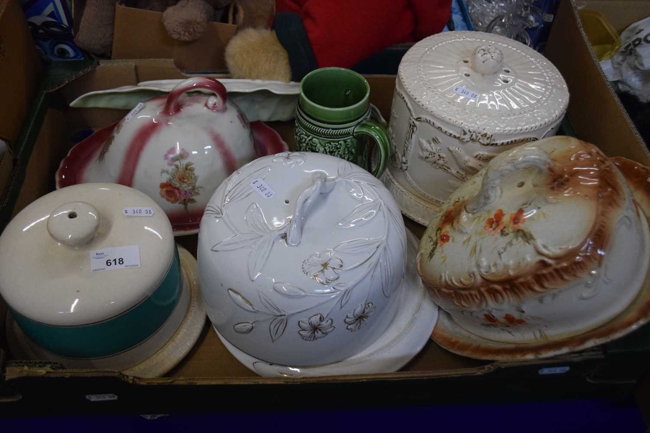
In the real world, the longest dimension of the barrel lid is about 19.1 centimeters.
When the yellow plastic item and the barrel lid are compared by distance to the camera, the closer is the barrel lid.
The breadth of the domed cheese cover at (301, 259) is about 21.2 centimeters.
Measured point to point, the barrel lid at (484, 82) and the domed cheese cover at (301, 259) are 29.4 centimeters apart.
